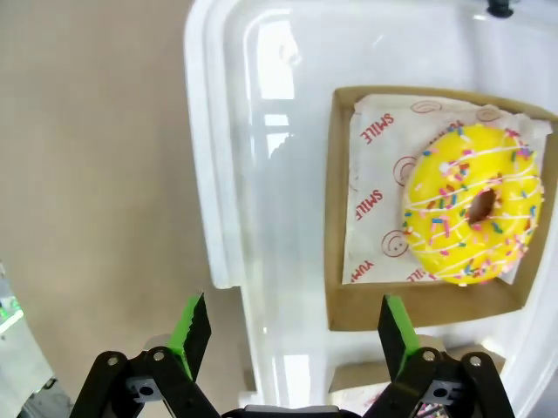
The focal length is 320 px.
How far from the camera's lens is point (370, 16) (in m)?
0.136

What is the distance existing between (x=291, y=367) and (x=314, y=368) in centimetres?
1.7

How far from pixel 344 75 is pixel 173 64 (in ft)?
0.324

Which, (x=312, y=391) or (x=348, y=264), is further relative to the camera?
(x=312, y=391)

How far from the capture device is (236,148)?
16.2cm

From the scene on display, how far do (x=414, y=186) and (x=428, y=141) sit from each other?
0.112 feet

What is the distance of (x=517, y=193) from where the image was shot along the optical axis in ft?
0.449

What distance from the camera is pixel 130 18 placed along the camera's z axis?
155 millimetres

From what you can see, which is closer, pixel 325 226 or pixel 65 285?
pixel 325 226

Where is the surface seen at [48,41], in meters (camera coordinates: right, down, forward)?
(-0.167, -0.126, 0.158)

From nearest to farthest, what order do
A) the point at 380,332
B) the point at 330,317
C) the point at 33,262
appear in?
the point at 380,332 < the point at 330,317 < the point at 33,262

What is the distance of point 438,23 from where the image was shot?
13.4 centimetres

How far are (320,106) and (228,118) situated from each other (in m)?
0.049

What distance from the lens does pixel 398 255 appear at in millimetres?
186

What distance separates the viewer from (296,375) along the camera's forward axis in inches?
8.81

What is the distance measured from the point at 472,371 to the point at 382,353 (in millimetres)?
146

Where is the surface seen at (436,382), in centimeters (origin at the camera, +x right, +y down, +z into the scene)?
(5.0, 5.3, 8.2)

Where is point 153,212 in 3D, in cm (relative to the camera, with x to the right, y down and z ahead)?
(-8.2, -0.3, 19.5)

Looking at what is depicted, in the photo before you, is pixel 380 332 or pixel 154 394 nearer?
pixel 154 394

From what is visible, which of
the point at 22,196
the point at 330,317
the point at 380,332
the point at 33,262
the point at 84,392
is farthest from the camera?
the point at 33,262

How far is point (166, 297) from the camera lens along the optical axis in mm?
216

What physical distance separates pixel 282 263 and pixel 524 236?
0.148 m

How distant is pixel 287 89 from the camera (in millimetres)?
158
